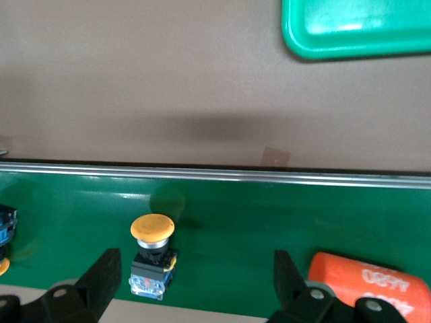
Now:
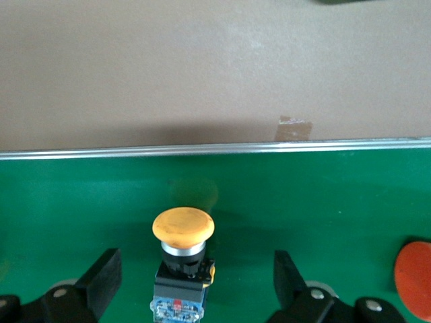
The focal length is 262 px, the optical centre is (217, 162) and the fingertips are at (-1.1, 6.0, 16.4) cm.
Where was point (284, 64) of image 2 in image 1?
[268, 108]
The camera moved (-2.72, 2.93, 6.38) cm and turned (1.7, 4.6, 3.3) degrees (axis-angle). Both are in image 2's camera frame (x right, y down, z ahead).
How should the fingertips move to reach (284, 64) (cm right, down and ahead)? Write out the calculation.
Same point in image 1: (268, 108)
Lens distortion: small
Corrected for the turn = (268, 108) rotated by (-1.7, -4.6, -3.3) degrees = (243, 114)
Parallax in y = 114 − 64 = 50 px
Pixels from centre = 114 − 162 = -48 px
Depth = (focal length × move down − pixels from centre × move ahead) / parallax = (262 × 2.93 − (-48) × 6.38) / 50 = (767.66 − (-306.24)) / 50 = 1073.9 / 50 = 21.5 cm
Right of the camera ≈ 5.6 cm
Down from the camera ≈ -8.1 cm
Offset = (right, down, depth) − fingertips = (5.6, -8.1, 21.5) − (-1.1, 6.0, 16.4) = (6.7, -14.1, 5.1) cm
Between the fingers? no
